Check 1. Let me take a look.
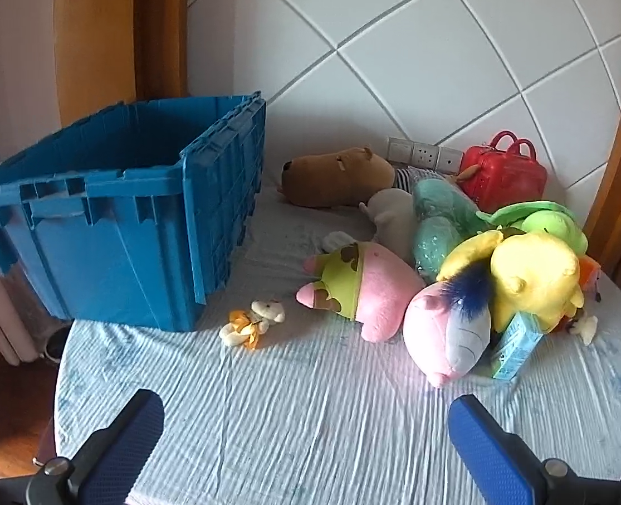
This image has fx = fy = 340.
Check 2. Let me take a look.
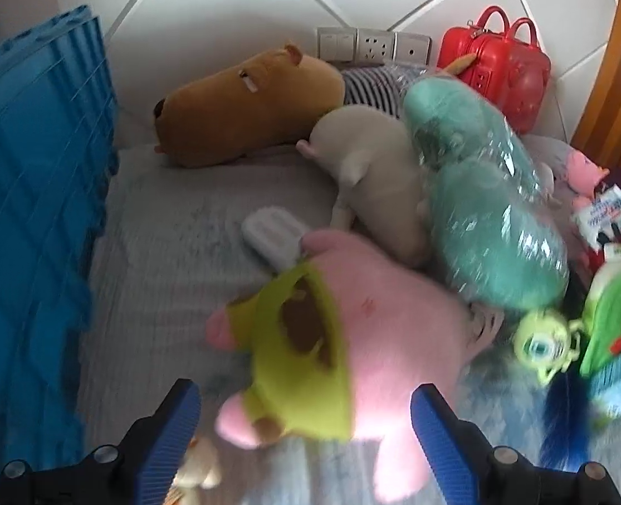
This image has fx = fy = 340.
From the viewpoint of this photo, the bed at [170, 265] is 39 centimeters away.
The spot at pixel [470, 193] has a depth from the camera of 25 centimeters.
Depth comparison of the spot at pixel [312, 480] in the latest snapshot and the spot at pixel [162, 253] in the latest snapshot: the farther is the spot at pixel [162, 253] in the latest snapshot.
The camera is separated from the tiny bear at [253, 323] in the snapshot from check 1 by 52 centimeters.
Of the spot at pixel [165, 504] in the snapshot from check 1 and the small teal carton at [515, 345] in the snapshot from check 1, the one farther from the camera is the small teal carton at [515, 345] in the snapshot from check 1.
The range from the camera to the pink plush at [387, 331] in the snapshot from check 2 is 21 centimeters.
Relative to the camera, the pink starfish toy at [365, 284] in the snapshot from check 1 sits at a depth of 52 centimeters.
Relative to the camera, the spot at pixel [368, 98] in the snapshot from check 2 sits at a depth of 49 centimeters.
